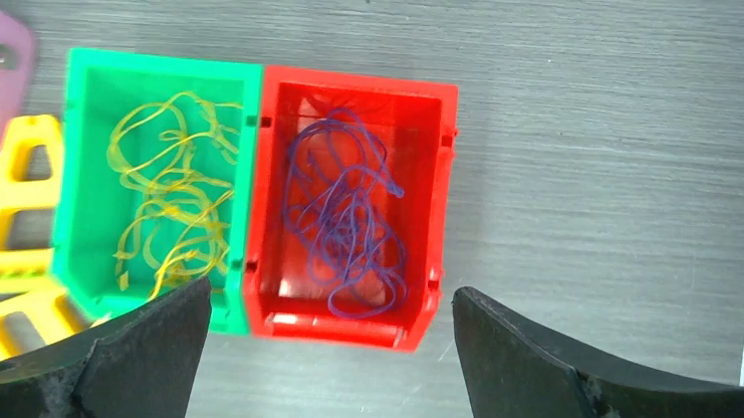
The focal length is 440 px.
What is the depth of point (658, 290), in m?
0.347
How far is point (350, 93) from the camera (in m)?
0.277
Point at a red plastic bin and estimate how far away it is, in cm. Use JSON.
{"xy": [405, 110], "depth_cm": 29.4}
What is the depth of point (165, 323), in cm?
11.2
